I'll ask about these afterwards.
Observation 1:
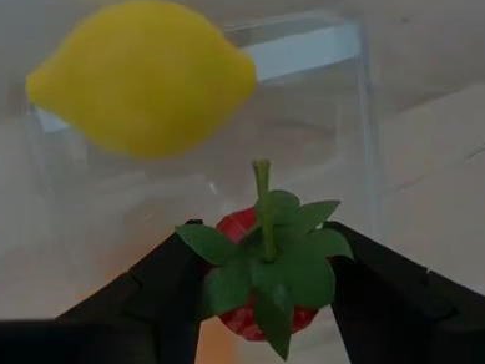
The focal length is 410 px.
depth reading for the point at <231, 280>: 0.086 metres
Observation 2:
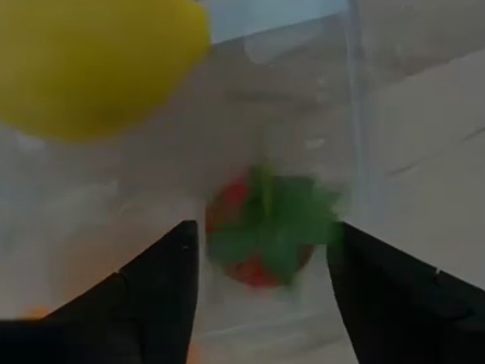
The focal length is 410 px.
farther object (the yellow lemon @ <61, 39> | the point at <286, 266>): The point at <286, 266>
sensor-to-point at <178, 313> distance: 0.082 metres
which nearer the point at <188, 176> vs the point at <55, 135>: The point at <55, 135>
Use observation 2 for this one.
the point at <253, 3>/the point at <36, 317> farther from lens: The point at <36, 317>
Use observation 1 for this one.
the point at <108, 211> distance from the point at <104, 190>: 0.009 metres
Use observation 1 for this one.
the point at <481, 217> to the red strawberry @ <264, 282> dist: 0.132 metres
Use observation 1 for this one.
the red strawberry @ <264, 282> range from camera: 0.084 metres
